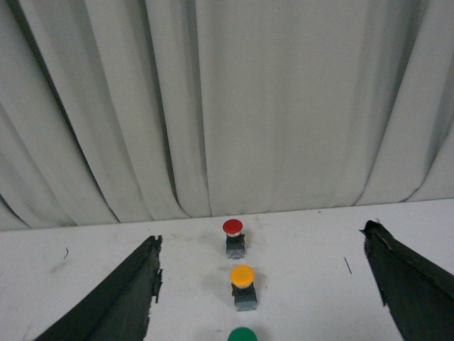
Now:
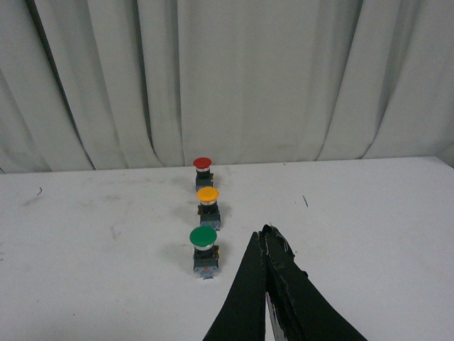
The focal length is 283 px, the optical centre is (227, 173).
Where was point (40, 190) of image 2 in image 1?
[67, 251]
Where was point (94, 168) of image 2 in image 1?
[119, 222]
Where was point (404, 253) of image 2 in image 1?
out of view
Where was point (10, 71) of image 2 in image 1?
[30, 140]
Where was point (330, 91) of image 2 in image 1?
[372, 139]
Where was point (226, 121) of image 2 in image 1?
[256, 174]
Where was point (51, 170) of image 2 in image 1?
[76, 224]
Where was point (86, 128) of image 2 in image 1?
[109, 188]
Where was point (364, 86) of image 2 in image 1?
[413, 133]
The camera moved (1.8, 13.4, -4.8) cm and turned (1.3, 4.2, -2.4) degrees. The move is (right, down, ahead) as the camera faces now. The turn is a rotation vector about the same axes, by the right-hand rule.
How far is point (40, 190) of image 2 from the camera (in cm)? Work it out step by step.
Match in image 1: (67, 251)
Lens distortion: small
Corrected for the turn = (67, 251) rotated by (-1.3, -4.2, 2.4) degrees = (34, 254)
Parallax in y = 254 − 190 = 64 px
Pixels from centre = 254 − 173 = 81 px
Depth = (focal length × move down − pixels from centre × move ahead) ÷ parallax = (283 × 13.4 − 81 × (-4.8)) ÷ 64 = (3792.2 − (-388.8)) ÷ 64 = 4181 ÷ 64 = 65.3 cm
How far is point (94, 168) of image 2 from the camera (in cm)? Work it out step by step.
Match in image 1: (119, 222)
Lens distortion: small
Corrected for the turn = (119, 222) rotated by (-1.3, -4.2, 2.4) degrees = (92, 225)
Parallax in y = 225 − 168 = 57 px
Pixels from centre = 225 − 173 = 52 px
Depth = (focal length × move down − pixels from centre × move ahead) ÷ parallax = (283 × 13.4 − 52 × (-4.8)) ÷ 57 = (3792.2 − (-249.6)) ÷ 57 = 4041.8 ÷ 57 = 70.9 cm
